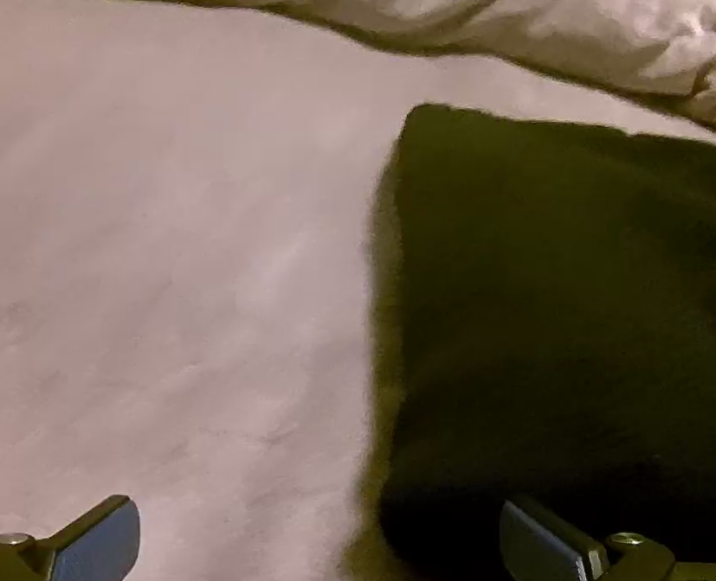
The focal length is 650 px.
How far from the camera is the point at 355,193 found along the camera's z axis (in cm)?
37.6

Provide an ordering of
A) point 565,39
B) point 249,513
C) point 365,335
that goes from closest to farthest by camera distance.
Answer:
point 249,513, point 365,335, point 565,39

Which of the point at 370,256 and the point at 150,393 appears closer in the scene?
the point at 150,393

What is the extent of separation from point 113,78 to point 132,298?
23.5 centimetres

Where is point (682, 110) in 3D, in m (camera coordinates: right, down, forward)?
(0.386, -0.220, 0.685)

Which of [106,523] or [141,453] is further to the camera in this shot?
[141,453]

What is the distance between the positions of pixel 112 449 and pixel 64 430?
0.75 inches

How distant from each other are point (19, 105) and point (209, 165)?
14.4 cm

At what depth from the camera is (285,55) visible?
52.0cm

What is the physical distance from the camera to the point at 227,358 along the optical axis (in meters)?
0.256

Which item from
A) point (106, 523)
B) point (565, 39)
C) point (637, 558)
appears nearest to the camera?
point (637, 558)

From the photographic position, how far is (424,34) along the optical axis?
61.6cm

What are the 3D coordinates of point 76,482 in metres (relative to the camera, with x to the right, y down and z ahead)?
(-0.094, 0.063, 0.196)

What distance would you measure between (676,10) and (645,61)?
87 millimetres

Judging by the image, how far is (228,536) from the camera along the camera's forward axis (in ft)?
0.647

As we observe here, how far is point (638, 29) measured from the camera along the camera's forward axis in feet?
2.037

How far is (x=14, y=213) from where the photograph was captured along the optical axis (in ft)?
0.958

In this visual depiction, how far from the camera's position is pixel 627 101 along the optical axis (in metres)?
0.664

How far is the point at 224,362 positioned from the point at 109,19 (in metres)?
0.411

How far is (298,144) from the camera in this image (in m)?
0.405

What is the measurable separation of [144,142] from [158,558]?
10.26 inches

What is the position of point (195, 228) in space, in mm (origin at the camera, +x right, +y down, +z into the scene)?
(-80, -31, 315)

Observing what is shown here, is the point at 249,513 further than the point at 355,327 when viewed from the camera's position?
No
